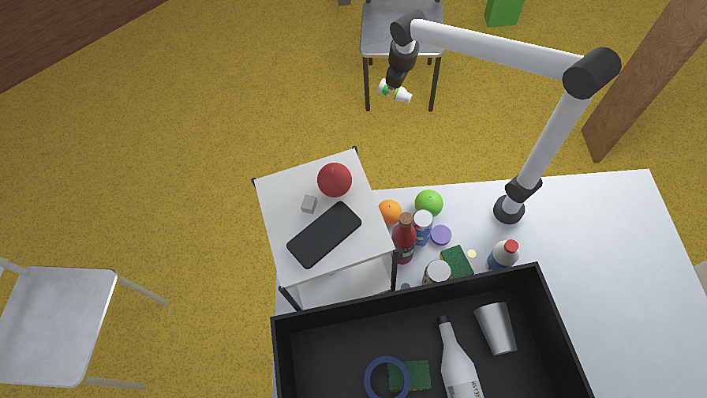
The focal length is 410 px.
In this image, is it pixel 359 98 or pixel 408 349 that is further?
pixel 359 98

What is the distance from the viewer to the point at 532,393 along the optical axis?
3.087ft

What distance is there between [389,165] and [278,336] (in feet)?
5.111

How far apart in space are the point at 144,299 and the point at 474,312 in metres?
1.735

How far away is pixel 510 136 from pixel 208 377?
201.6 centimetres

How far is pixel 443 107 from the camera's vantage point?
250.0 cm

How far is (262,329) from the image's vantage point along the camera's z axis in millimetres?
1962

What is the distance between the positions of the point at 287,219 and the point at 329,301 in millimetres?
308

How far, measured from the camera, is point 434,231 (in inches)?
44.28

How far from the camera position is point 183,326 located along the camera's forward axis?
199.4cm

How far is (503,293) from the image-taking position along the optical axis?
3.441ft

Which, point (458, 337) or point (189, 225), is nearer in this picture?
point (458, 337)

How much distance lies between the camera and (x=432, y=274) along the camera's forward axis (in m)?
0.974

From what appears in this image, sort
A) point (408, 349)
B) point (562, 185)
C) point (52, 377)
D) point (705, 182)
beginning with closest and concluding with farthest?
1. point (408, 349)
2. point (562, 185)
3. point (52, 377)
4. point (705, 182)

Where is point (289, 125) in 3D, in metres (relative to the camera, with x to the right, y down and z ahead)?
(-0.387, -0.450, 2.516)

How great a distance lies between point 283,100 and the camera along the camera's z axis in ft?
8.559

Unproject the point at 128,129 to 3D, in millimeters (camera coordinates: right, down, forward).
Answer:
(-1410, -432, 2582)
